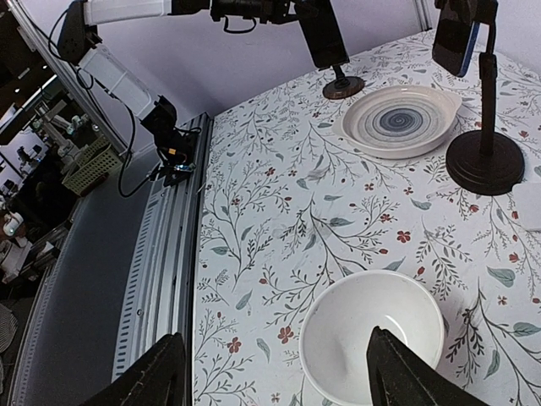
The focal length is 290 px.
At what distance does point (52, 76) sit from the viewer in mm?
715

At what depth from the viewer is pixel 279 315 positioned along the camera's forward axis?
0.997 ft

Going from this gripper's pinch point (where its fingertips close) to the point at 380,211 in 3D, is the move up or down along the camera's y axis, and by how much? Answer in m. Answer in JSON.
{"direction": "up", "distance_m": 0.040}

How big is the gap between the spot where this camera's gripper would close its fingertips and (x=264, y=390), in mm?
209

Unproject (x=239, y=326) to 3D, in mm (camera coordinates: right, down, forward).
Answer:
(-37, 145, 314)

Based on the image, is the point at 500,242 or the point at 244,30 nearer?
the point at 500,242

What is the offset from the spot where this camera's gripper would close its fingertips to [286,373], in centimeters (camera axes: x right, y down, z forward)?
(1.4, 11.9, 16.0)

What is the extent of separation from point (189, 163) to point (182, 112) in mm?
296

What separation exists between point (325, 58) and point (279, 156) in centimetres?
23.2

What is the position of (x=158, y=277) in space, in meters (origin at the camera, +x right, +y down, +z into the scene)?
(-0.181, 0.122, 0.428)

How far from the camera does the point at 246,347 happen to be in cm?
29.2

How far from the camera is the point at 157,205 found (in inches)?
22.69

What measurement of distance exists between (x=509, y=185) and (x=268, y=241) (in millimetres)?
319

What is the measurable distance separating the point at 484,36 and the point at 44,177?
3862mm

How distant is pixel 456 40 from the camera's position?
205 millimetres

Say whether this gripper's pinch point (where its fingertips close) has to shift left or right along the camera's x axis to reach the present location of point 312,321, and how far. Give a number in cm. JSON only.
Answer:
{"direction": "right", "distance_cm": 3.4}

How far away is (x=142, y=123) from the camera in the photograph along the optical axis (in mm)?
563

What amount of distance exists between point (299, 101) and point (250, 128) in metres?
0.126

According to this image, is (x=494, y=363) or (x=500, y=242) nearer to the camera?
(x=494, y=363)

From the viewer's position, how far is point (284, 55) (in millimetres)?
740

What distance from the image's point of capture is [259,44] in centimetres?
71.2

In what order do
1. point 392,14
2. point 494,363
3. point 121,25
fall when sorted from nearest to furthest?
point 494,363 → point 121,25 → point 392,14

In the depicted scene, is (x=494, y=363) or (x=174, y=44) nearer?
(x=494, y=363)

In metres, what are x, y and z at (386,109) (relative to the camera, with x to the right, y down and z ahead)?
(0.197, -0.157, 0.450)

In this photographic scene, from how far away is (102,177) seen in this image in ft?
2.803

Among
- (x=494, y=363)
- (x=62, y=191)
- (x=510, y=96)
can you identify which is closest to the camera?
(x=494, y=363)

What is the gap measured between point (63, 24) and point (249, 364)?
64.3 cm
